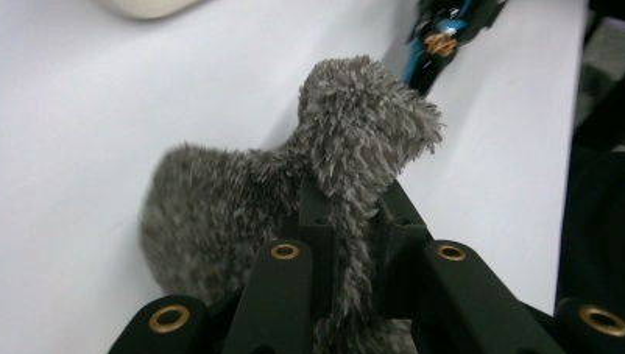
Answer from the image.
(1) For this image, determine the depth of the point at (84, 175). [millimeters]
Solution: 199
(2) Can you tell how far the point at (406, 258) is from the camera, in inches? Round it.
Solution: 3
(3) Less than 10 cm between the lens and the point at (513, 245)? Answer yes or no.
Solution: No.
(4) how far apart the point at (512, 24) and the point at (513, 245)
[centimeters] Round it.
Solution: 22
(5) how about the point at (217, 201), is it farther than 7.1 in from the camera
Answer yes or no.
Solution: No.
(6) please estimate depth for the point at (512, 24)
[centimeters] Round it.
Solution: 31
